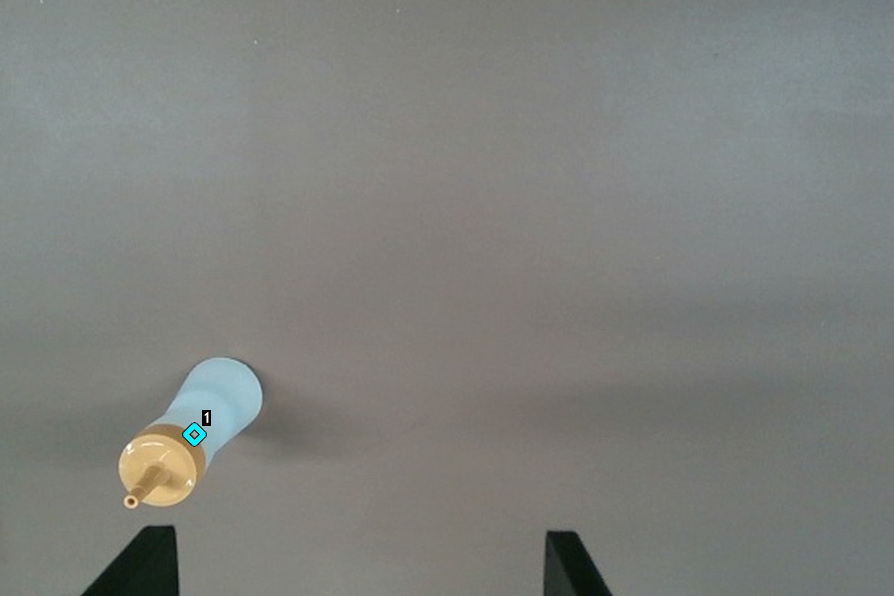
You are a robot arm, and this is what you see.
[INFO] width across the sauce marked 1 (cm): 5
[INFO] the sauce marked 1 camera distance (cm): 43
